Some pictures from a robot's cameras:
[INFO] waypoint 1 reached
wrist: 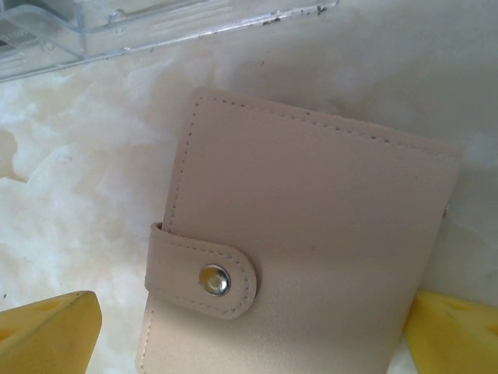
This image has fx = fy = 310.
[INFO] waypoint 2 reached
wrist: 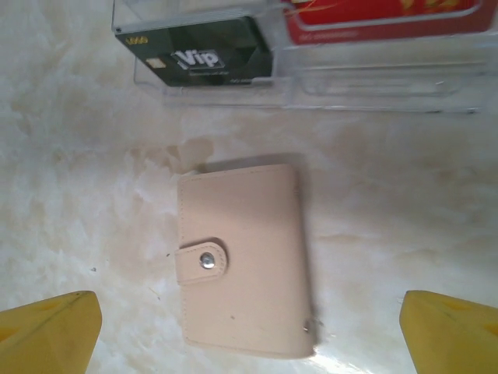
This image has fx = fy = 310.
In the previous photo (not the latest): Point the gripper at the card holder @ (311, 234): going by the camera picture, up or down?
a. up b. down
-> a
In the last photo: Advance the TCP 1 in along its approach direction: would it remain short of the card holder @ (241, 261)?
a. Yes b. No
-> a
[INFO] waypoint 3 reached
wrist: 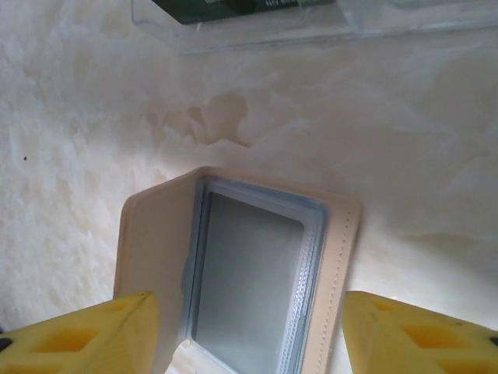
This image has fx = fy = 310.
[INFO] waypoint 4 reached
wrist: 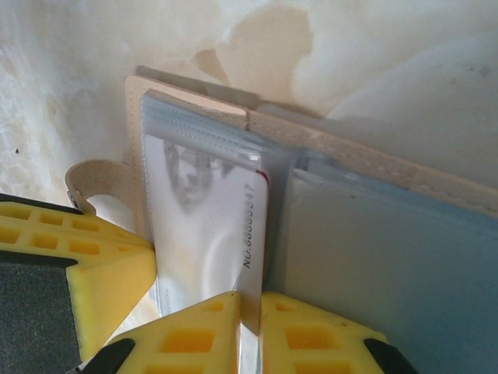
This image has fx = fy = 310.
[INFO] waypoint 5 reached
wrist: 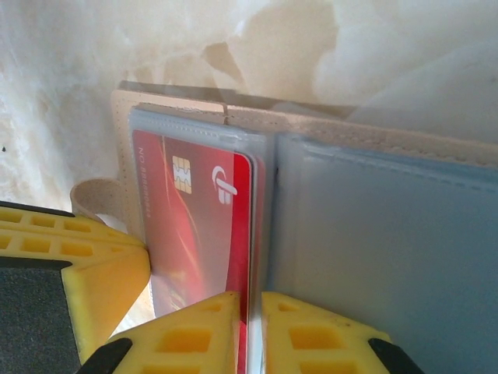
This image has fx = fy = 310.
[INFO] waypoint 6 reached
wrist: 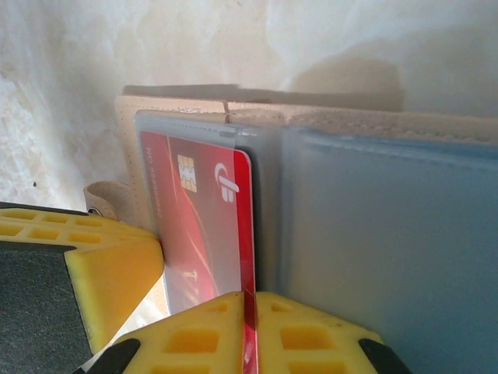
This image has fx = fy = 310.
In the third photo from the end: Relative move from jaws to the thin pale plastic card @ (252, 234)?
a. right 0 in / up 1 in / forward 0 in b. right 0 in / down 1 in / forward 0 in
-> a
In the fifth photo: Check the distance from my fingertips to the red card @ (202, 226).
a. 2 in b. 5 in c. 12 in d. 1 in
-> d
